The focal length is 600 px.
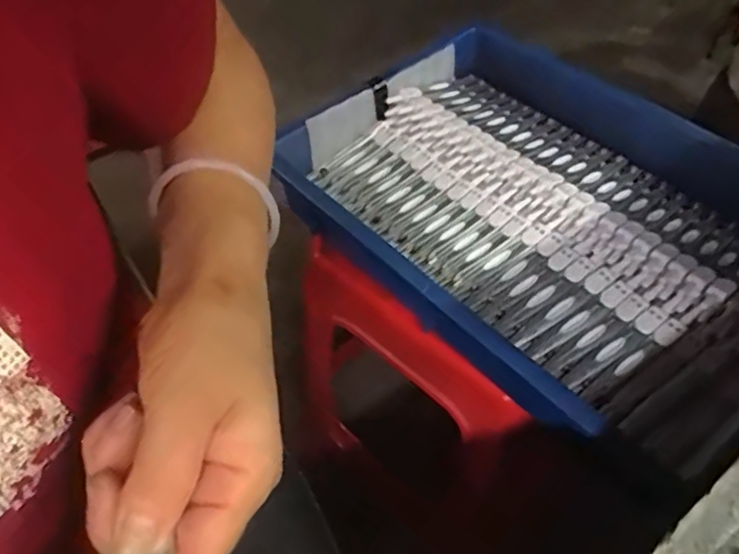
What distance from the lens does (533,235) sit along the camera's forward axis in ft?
1.64

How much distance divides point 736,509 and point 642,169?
37.6cm

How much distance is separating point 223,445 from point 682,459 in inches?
11.70

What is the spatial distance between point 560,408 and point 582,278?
0.14m

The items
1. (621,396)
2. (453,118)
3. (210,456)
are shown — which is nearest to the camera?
(210,456)

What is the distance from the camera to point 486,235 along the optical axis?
1.665 feet

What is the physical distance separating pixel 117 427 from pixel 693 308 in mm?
400

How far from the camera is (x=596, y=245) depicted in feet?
1.59

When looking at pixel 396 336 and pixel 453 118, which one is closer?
pixel 396 336

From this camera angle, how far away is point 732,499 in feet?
0.79

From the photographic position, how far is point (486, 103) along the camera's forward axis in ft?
2.04

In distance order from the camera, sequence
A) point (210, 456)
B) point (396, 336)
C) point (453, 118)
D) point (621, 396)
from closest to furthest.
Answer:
point (210, 456), point (621, 396), point (396, 336), point (453, 118)

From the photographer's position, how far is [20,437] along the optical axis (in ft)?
0.66

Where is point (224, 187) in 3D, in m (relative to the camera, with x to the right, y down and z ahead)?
(-0.068, -0.041, 0.283)

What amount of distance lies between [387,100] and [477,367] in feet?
0.94

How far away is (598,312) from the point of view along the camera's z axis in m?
0.46

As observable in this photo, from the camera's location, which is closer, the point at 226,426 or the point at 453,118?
the point at 226,426

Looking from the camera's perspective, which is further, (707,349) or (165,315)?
(707,349)

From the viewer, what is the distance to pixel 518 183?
525mm

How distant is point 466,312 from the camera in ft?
1.36

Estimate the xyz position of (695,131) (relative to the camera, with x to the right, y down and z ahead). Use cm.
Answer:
(27.0, -11.9, 51.6)

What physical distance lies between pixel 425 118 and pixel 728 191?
268 mm

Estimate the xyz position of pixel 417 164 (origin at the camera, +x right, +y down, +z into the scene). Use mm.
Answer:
(44, -101, 558)
